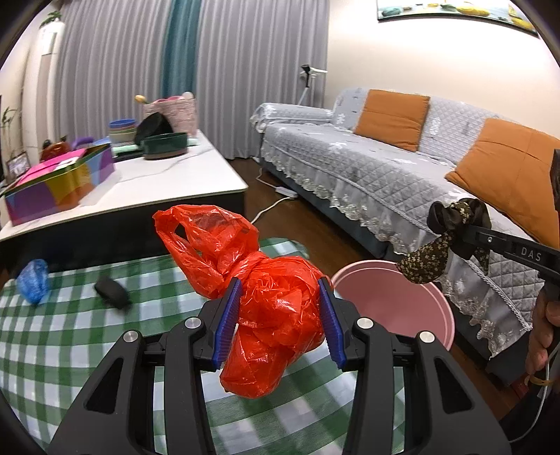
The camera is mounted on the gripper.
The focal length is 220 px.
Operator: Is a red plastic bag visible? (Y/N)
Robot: Y
